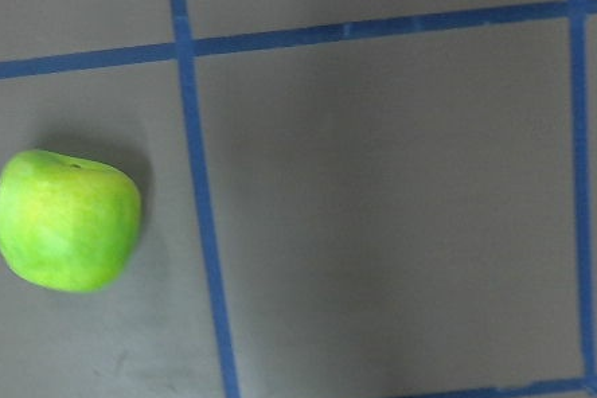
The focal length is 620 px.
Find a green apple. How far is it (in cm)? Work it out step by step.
Location: (65, 211)
Opposite edges: (49, 288), (78, 158)
Apparent span = √((78 - 49)² + (288 - 158)²) = 133 px
Physical span ≈ 7.6 cm
Depth = focal length · physical span / apparent span = 620 · 7.6 / 133 = 35.4 cm
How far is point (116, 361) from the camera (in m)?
0.41
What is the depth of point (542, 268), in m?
0.41
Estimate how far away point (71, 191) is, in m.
0.33
